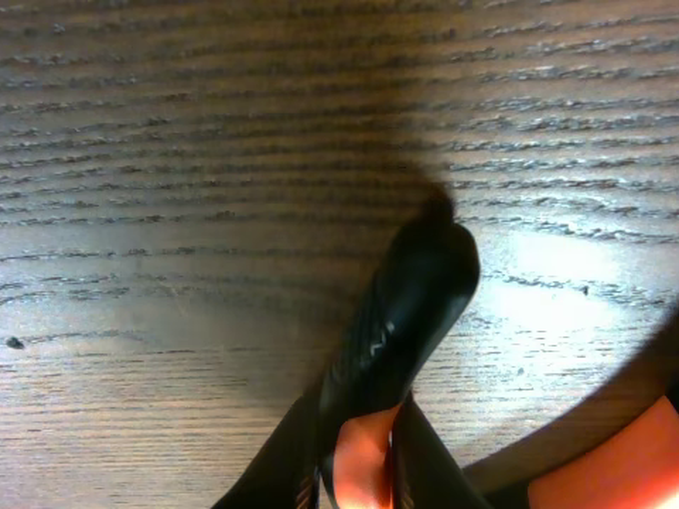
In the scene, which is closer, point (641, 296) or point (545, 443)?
point (641, 296)

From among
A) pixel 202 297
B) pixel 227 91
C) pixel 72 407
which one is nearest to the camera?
pixel 227 91

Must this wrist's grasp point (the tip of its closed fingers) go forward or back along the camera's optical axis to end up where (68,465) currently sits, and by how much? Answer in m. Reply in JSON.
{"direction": "forward", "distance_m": 0.021}

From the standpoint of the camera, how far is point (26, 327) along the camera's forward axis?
8.9cm

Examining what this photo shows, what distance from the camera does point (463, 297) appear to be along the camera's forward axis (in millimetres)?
68

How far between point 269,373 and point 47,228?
0.153 feet

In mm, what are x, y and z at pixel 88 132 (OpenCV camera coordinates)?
(-35, -17, 66)

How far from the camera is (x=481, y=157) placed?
0.209 feet

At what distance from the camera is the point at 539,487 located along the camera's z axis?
102mm

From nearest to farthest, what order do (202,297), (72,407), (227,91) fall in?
(227,91) < (202,297) < (72,407)

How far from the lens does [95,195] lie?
72mm

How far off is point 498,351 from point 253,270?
0.155 feet

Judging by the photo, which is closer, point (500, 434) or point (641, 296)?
point (641, 296)

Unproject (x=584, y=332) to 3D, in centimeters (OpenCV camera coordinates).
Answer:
(4.4, 1.4, 8.1)

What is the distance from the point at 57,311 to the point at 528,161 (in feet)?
0.28

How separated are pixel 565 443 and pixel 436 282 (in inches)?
2.38

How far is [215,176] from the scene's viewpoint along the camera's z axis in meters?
0.07

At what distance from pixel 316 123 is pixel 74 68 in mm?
32

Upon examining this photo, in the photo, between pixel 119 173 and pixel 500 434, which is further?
pixel 500 434

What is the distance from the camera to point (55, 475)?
0.12m

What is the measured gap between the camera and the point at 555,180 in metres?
0.07

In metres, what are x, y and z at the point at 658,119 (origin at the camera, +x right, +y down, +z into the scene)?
(0.042, -0.018, 0.059)

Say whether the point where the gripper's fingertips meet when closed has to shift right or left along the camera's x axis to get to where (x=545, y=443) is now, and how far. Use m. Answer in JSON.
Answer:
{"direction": "right", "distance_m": 0.042}

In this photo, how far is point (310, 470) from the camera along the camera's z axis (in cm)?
7.3

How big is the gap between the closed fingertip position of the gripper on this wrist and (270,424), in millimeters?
19

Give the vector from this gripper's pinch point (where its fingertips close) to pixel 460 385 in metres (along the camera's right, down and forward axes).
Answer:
(0.021, -0.009, -0.005)

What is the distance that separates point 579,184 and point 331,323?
46 mm
